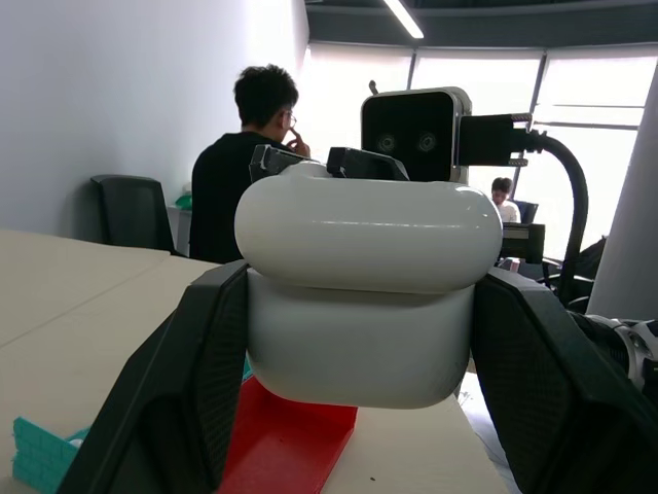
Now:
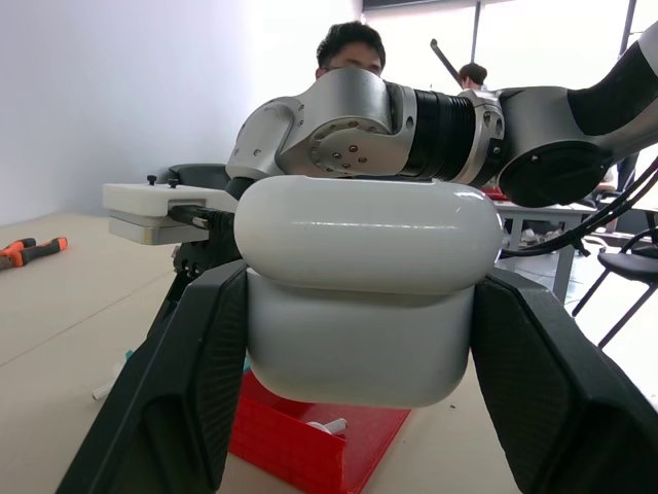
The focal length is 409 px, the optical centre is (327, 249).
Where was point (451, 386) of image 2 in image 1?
on the gripper
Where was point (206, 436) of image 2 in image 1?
on the gripper
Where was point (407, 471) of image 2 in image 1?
out of view
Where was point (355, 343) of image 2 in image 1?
moved
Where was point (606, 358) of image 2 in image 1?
on the gripper
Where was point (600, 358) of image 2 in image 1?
on the gripper
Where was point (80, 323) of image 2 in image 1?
out of view
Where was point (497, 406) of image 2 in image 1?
on the gripper
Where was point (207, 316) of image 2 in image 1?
on the gripper
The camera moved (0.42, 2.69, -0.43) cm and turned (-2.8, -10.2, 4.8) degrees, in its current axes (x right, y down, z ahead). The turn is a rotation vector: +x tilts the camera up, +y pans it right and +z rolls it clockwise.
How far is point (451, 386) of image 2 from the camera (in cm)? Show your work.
Same point in image 1: it moves with the camera, so can't triangulate
Estimated depth ≈ 8.8 cm
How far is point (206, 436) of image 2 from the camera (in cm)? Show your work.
Same point in image 1: it moves with the camera, so can't triangulate
Estimated depth ≈ 6.5 cm
